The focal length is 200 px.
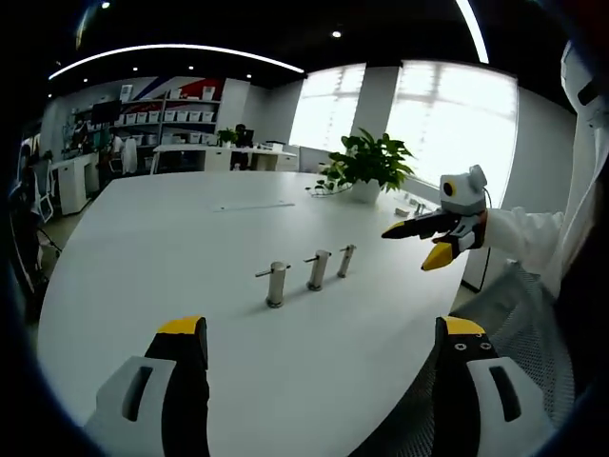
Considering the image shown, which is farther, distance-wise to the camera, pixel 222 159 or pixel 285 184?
pixel 222 159

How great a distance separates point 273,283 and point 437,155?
263.2 cm

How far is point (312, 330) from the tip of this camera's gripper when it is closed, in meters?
0.141

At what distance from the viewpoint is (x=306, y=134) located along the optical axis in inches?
152.43

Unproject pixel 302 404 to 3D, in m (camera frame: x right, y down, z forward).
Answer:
(-0.015, 0.169, 0.143)

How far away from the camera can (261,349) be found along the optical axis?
19.5cm

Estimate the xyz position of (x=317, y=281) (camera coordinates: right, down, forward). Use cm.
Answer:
(0.0, 7.8, 31.0)

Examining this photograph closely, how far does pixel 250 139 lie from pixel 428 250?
3.829 metres

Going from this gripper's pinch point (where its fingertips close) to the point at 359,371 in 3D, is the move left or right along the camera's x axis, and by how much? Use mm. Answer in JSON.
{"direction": "right", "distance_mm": 45}

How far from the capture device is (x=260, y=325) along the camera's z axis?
228mm

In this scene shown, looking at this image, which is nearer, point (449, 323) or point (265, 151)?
point (449, 323)

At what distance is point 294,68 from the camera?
323.4cm

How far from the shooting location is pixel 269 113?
15.724 feet

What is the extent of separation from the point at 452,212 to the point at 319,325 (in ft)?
0.900

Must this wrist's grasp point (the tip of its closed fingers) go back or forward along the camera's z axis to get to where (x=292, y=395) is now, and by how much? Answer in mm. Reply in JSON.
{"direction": "forward", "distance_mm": 35}

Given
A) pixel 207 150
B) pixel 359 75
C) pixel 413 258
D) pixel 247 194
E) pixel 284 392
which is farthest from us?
pixel 359 75

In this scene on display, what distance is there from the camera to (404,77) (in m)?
2.087

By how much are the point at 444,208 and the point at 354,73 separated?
12.352ft

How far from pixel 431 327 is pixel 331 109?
153.77 inches

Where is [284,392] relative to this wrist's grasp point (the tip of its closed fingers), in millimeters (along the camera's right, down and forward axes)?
(-37, 102, 36)

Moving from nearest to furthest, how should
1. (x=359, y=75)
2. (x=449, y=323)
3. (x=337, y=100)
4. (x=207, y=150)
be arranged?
(x=449, y=323), (x=207, y=150), (x=359, y=75), (x=337, y=100)

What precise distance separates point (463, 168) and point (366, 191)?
188.5 centimetres

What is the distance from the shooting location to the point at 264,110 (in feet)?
16.310

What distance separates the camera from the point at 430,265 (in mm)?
216

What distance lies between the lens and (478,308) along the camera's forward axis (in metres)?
0.247

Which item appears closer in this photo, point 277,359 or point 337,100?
point 277,359

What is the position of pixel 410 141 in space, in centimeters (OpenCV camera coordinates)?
(125.9, -122.5, 231.3)
